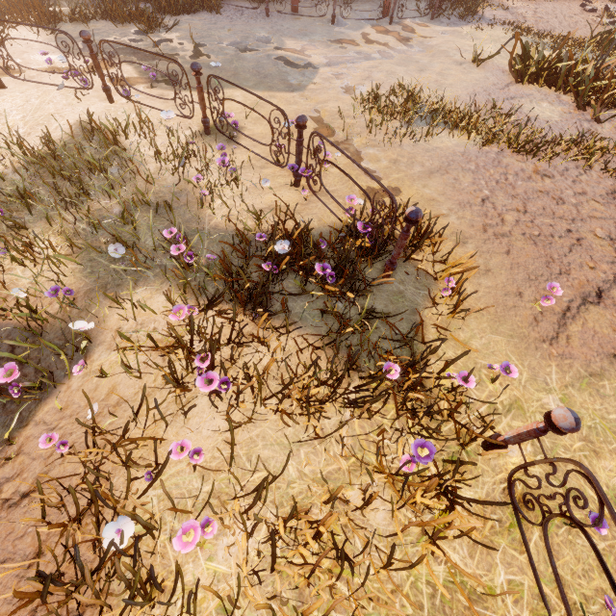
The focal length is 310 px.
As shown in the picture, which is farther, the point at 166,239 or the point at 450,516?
the point at 166,239

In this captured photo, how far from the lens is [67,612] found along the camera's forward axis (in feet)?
5.86

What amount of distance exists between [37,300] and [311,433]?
3475 mm

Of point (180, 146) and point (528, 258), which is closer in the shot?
point (528, 258)

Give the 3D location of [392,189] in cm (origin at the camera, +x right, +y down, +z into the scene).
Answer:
(130, -183, 474)

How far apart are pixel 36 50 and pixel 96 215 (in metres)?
5.70

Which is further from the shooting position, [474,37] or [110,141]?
[474,37]

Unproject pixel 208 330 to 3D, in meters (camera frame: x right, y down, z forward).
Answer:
(-1.03, 0.23, 3.18)

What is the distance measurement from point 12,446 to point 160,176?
369 centimetres

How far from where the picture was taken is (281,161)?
4.91m

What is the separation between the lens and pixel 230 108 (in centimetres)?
582

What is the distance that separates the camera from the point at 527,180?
5.21 meters

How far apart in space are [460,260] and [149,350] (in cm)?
350

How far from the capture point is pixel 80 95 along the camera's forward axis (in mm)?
5566

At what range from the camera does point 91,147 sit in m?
4.71

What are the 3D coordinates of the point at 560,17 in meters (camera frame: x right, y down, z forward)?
(9.97, -11.45, 12.15)

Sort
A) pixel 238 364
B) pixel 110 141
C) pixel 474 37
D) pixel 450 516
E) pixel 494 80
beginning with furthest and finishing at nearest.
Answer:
pixel 474 37 > pixel 494 80 > pixel 110 141 > pixel 238 364 > pixel 450 516

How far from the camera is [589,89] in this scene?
6.98 m

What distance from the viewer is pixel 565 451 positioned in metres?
2.68

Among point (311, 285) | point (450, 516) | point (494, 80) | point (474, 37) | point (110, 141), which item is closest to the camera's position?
point (450, 516)

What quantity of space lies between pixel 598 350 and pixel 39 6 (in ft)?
41.9

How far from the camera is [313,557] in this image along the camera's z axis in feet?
6.73

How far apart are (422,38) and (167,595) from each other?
13.2m
